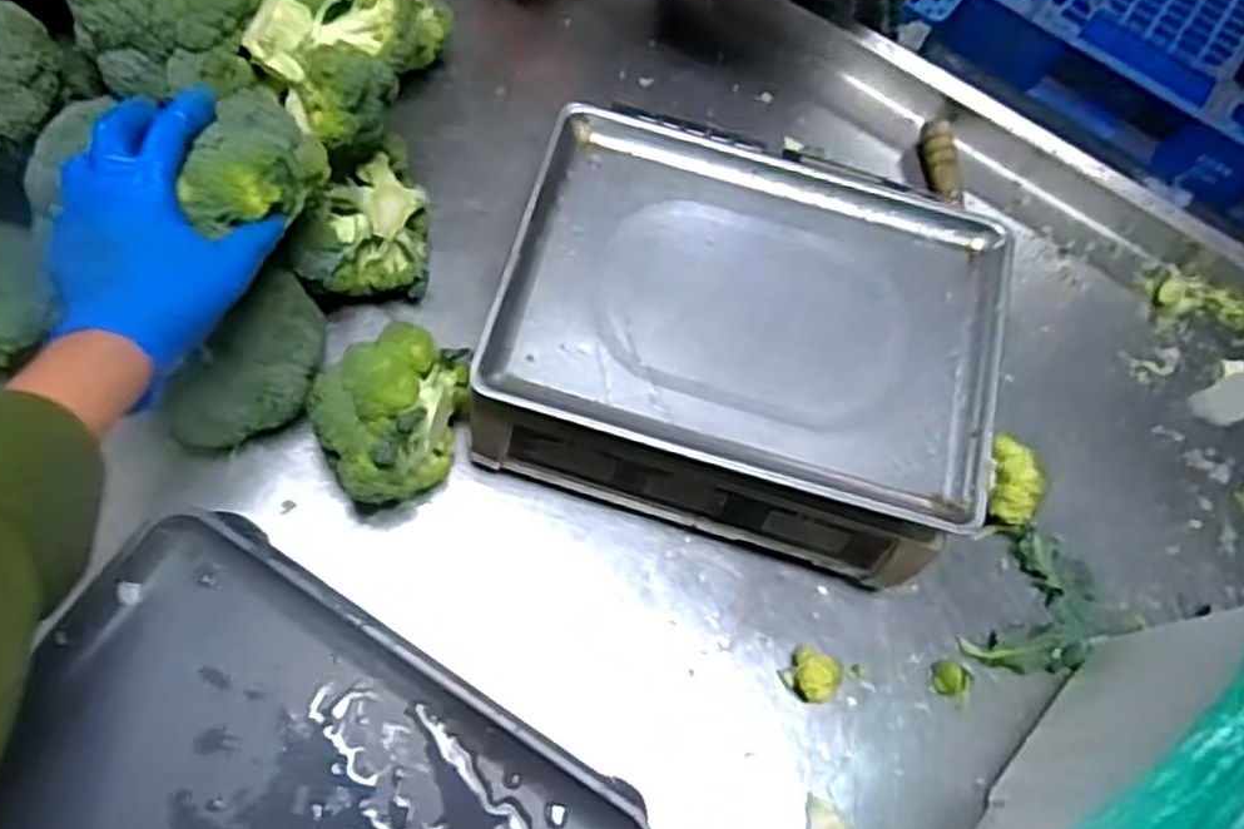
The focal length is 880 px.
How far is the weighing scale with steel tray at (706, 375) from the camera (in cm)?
65.6
